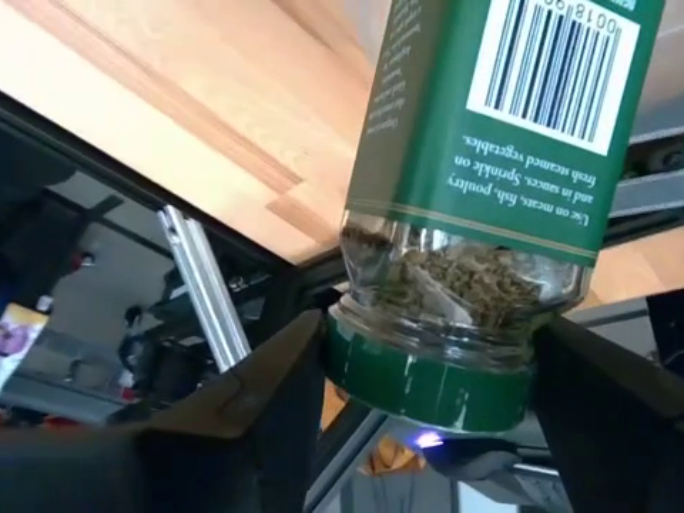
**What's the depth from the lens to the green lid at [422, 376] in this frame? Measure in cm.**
approximately 7.9 centimetres

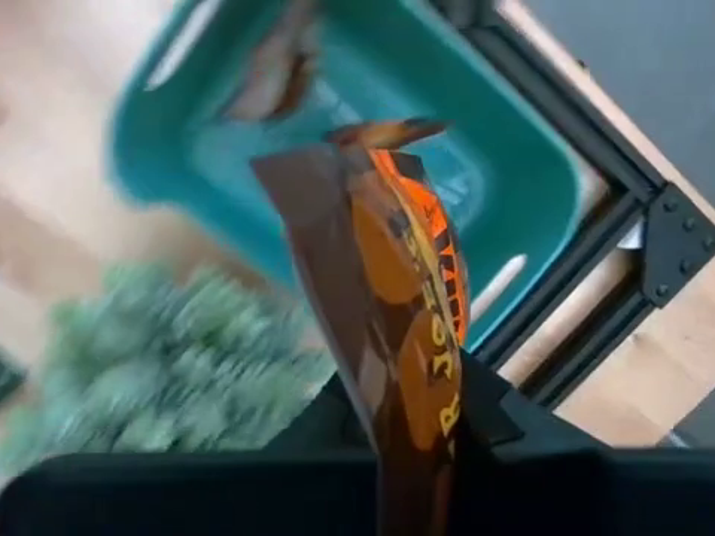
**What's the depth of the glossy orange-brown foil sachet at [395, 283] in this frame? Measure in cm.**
approximately 6.4 centimetres

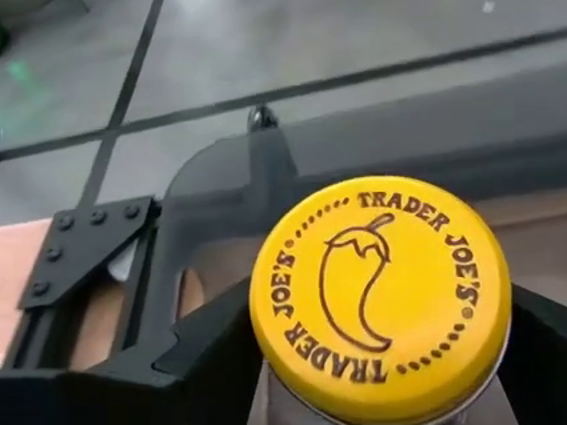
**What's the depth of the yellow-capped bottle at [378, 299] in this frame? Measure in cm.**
approximately 7.2 centimetres

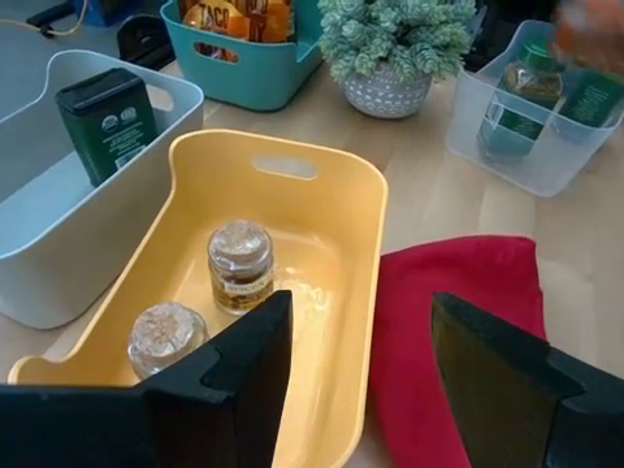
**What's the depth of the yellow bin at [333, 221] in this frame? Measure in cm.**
approximately 31.0 centimetres

